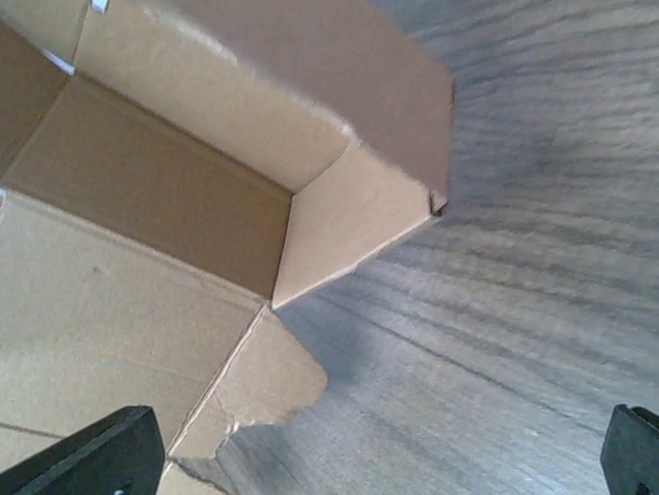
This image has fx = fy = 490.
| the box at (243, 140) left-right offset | left: 5.8 centimeters |
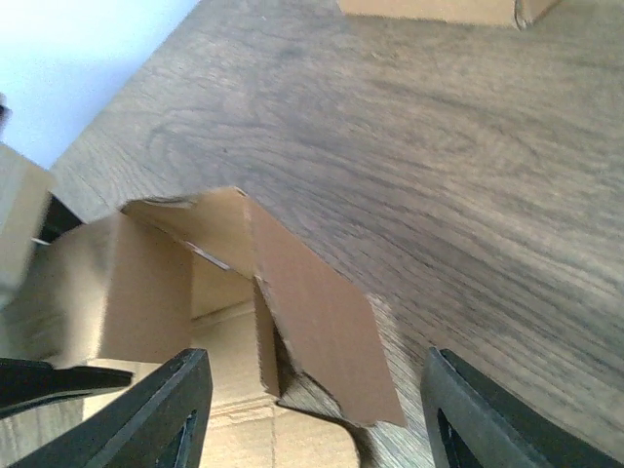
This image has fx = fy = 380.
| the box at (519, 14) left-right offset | right: 12.4 centimeters |
